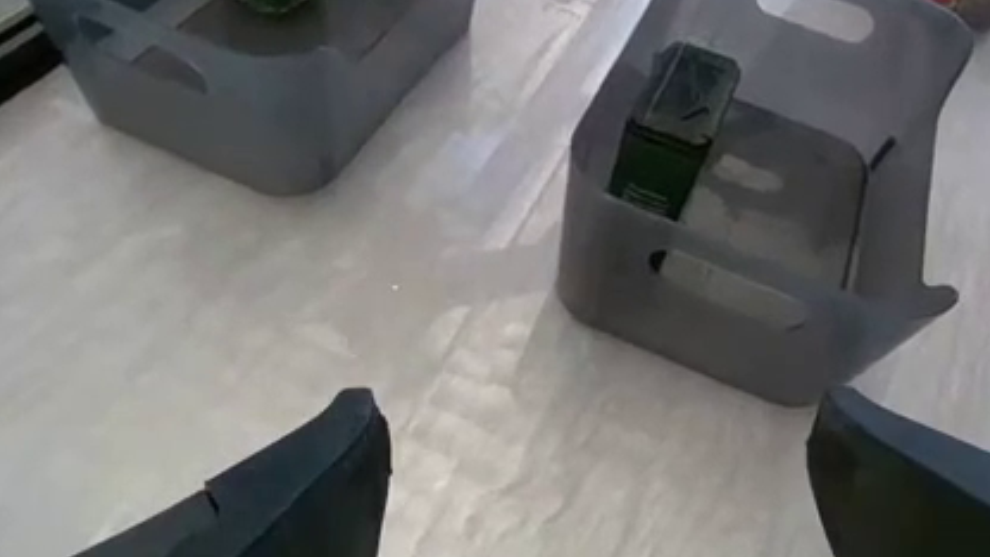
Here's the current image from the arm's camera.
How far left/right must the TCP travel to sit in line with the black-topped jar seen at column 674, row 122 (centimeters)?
4.2cm to the right

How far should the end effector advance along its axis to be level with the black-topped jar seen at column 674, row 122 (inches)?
7.1in

